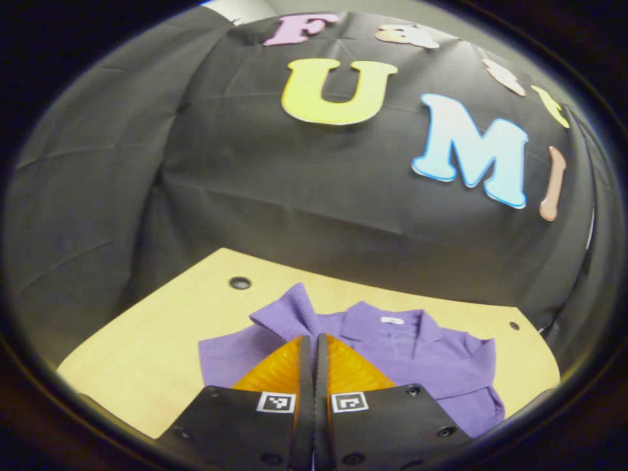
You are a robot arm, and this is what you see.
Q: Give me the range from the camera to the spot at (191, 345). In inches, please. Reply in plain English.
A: I'd estimate 10.6 inches.
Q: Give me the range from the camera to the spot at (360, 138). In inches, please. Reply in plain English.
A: I'd estimate 21.6 inches.
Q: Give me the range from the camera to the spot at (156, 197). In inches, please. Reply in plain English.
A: I'd estimate 29.6 inches.
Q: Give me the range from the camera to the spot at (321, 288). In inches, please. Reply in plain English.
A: I'd estimate 22.2 inches.
